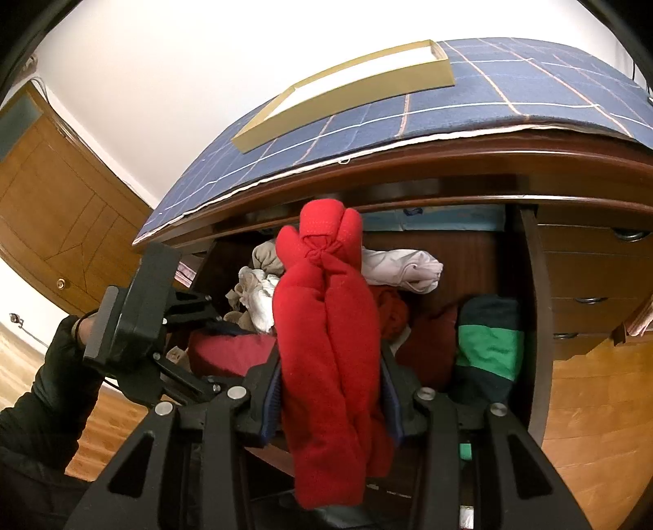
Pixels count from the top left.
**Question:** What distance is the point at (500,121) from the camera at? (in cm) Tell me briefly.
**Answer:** 11.2 cm or so.

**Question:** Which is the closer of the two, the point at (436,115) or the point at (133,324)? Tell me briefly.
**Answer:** The point at (133,324) is closer.

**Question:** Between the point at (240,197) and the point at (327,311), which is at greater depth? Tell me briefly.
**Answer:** Probably the point at (240,197).

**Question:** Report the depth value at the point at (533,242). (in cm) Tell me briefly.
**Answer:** 14.0 cm, roughly.

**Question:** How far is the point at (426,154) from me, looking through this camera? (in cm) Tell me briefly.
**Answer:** It's roughly 13.7 cm from the lens.

